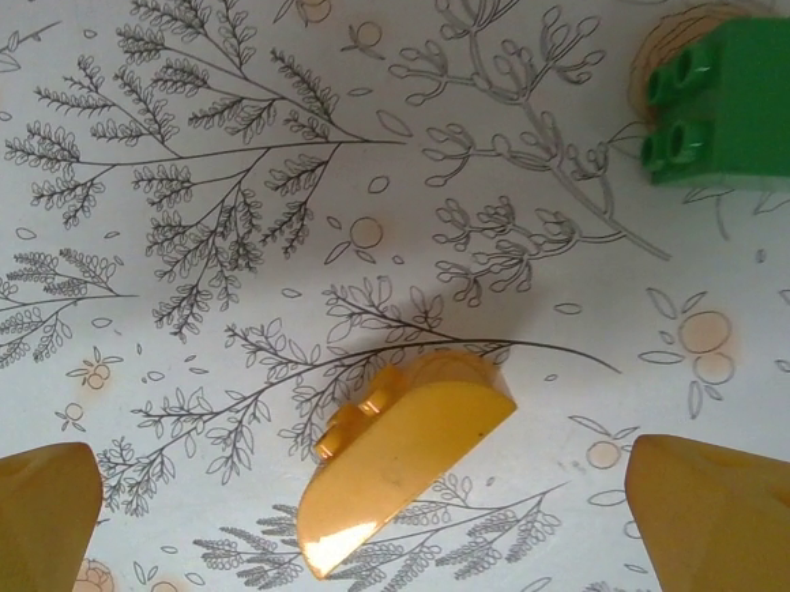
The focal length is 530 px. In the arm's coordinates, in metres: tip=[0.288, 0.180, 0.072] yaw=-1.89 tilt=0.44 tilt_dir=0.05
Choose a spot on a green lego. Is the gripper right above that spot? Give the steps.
Green lego: at (718, 98)
Spot straight below the gripper: (384, 418)
Error right in the picture ~ 0.070 m
Error up in the picture ~ 0.067 m
Picture right, in the arm's axes = (cos(yaw), sin(yaw)) = (cos(-1.89), sin(-1.89)) = (-0.314, -0.949)
Picture up, in the arm's axes = (-sin(yaw), cos(yaw)) = (0.949, -0.314)
Move = error right * picture right + error up * picture up = 0.070 * (-0.314, -0.949) + 0.067 * (0.949, -0.314) = (0.042, -0.087) m
Goal = tip + move = (0.288, 0.180) + (0.042, -0.087) = (0.330, 0.093) m
Distance to move = sqrt(0.042**2 + (-0.087)**2) = 0.097 m
Lined up (within 0.02 m)? 0.097 >= 0.02, so no
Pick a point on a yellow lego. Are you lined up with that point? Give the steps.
Yellow lego: at (425, 414)
Spot straight below the gripper: (384, 418)
Error right in the picture ~ 0.009 m
Error up in the picture ~ 0.001 m
Picture right, in the arm's axes = (cos(yaw), sin(yaw)) = (cos(-1.89), sin(-1.89)) = (-0.314, -0.949)
Picture up, in the arm's axes = (-sin(yaw), cos(yaw)) = (0.949, -0.314)
Move = error right * picture right + error up * picture up = 0.009 * (-0.314, -0.949) + 0.001 * (0.949, -0.314) = (-0.002, -0.009) m
Goal = tip + move = (0.288, 0.180) + (-0.002, -0.009) = (0.286, 0.171) m
Distance to move = sqrt((-0.002)**2 + (-0.009)**2) = 0.009 m
Lined up (within 0.02 m)? 0.009 < 0.02, so yes
